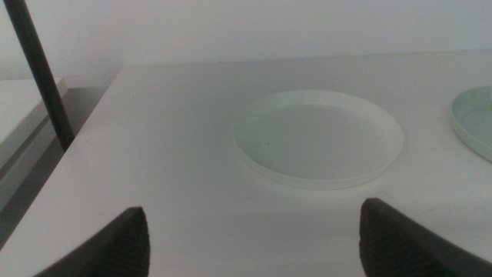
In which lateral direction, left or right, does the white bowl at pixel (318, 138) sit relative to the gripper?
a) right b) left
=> a) right
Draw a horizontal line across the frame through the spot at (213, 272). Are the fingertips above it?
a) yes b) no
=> a) yes
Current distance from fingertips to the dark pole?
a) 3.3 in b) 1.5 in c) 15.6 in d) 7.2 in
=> c) 15.6 in
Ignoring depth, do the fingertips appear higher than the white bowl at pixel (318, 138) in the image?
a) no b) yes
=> a) no
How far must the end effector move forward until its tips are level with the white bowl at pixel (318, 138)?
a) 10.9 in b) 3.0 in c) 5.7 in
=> a) 10.9 in
